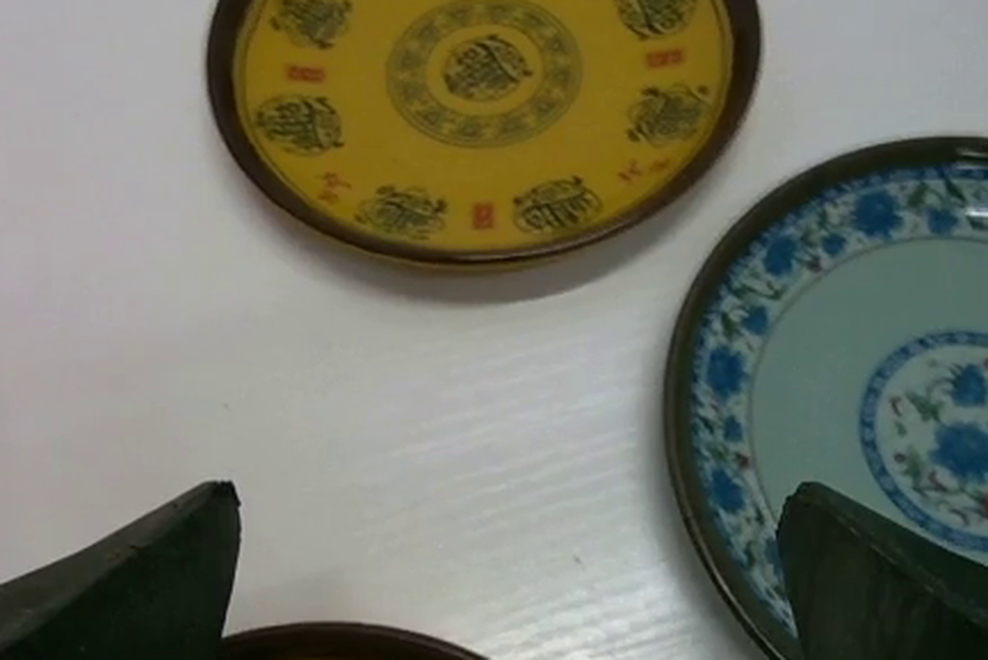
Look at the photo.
Prompt: Is rightward gripper motion going to take it toward the blue-flowered plate located at (973, 334)? Write 1 for yes and 0 for no.
Response: 1

Prompt: In the picture, would the blue-flowered plate located at (973, 334) be moved right or left to get to the dark-yellow patterned plate located at (487, 49)?
Response: left

Prompt: Which way, up or down in the image, would the dark-yellow patterned plate located at (487, 49) have to slide to end up at the blue-flowered plate located at (973, 334)?
Response: down

